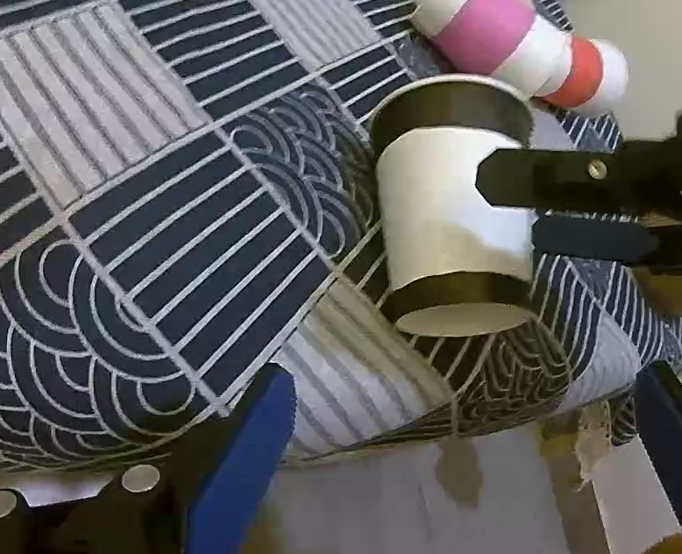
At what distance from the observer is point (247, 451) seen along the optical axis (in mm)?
92

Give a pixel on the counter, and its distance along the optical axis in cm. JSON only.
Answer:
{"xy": [28, 136], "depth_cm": 15.3}

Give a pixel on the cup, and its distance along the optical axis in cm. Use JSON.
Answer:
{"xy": [453, 206], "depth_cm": 19.5}

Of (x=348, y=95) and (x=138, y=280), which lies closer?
(x=138, y=280)

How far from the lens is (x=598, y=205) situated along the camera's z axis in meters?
0.14

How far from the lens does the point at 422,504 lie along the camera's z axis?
2.312ft

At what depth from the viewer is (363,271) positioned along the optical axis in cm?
22.4

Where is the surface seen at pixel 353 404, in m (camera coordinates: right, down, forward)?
(0.004, 0.048, 0.201)

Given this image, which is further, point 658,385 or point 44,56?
point 44,56

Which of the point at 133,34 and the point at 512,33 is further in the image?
the point at 512,33

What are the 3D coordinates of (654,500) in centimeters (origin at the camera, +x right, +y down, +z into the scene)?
(49.2, 38.8, 73.1)

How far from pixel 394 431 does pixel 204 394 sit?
10.0cm

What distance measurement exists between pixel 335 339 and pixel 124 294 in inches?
3.13

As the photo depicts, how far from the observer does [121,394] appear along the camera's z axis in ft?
0.49

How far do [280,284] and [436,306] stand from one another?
5.7 centimetres

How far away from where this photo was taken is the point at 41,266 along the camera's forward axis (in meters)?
0.14

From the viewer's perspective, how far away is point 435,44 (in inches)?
12.93

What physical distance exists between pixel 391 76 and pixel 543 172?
0.559 ft

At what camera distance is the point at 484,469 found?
0.80 m
